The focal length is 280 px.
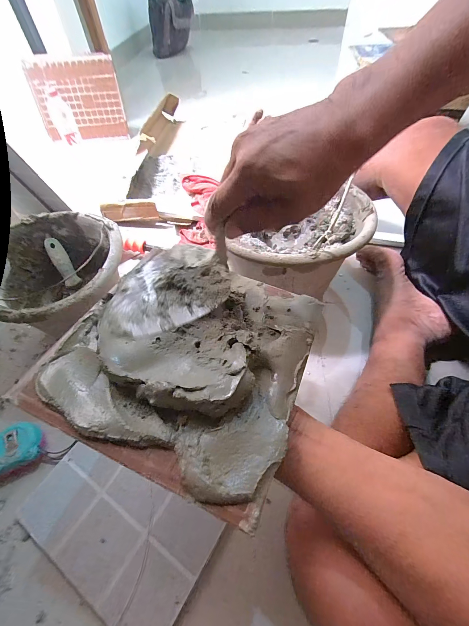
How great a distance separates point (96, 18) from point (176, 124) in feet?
3.117

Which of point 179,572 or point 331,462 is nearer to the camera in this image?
point 331,462

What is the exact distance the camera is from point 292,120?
0.218 metres

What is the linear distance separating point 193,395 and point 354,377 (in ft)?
1.163

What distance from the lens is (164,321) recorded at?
28.4 centimetres

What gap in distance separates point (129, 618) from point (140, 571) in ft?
0.133

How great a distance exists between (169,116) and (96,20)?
3.072 feet

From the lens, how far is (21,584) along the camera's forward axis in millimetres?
343

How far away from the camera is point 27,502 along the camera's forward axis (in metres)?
0.394

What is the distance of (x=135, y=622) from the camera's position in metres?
0.316

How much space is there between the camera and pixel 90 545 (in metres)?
0.356

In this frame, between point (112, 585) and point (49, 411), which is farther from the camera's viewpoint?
point (112, 585)

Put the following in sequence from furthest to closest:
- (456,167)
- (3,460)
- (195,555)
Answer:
1. (456,167)
2. (3,460)
3. (195,555)

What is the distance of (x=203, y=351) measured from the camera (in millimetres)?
274

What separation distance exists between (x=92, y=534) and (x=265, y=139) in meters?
0.497

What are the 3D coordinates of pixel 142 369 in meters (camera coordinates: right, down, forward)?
(-0.086, 0.052, 0.258)

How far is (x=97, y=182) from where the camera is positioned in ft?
3.757

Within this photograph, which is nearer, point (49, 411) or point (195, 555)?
point (49, 411)

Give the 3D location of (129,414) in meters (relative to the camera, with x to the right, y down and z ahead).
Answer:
(-0.094, 0.091, 0.249)

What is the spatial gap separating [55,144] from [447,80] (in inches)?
51.64

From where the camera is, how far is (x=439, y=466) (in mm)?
288

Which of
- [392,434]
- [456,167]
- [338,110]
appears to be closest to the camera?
[338,110]

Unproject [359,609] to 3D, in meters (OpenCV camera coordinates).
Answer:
(0.105, 0.250, 0.234)
